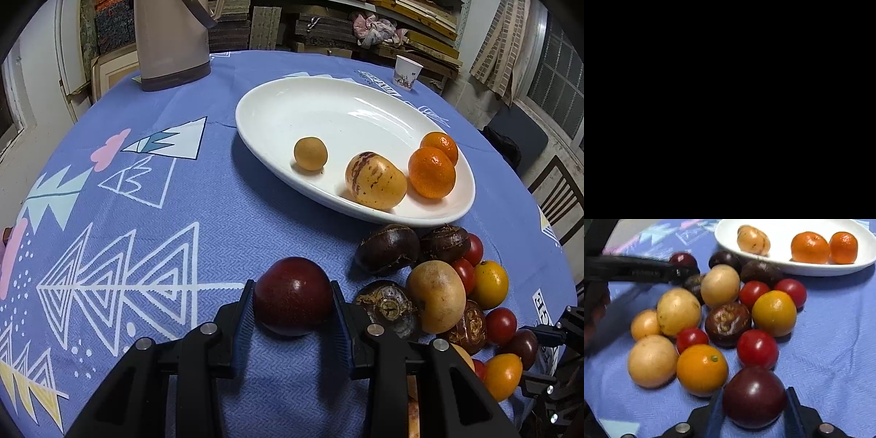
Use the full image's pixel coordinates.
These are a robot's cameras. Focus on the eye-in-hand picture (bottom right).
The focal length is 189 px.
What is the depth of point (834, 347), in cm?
15.5
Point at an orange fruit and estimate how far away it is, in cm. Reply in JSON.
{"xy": [702, 370], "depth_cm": 11.8}
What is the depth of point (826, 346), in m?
0.16
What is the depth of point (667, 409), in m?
0.13
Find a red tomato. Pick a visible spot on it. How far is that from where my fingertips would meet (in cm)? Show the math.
Where the fingertips would meet: pixel (755, 398), depth ≈ 12.9 cm
Red tomato: pixel (757, 349), depth ≈ 13.0 cm
Ahead = object depth − fingertip depth = 13.0 − 12.9 = 0.1 cm
Right of the fingertips ≈ 0.2 cm
Down from the fingertips ≈ -3.5 cm
Total distance = √(ahead² + right² + down²) = √(0.1² + 0.2² + (-3.5)²) = 3.5 cm
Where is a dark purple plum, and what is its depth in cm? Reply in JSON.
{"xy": [754, 396], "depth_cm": 9.9}
